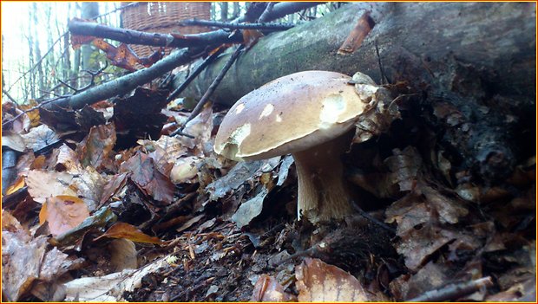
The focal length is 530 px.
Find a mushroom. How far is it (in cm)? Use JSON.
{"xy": [303, 133], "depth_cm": 43.2}
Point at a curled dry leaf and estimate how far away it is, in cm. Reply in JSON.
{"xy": [129, 234], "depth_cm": 54.0}
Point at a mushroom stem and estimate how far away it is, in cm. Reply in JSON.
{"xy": [323, 181], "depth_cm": 51.0}
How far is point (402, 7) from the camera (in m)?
0.495
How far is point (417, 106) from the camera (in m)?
0.476
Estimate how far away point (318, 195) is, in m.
0.513
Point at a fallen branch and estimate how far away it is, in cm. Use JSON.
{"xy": [126, 81], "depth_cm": 86.3}
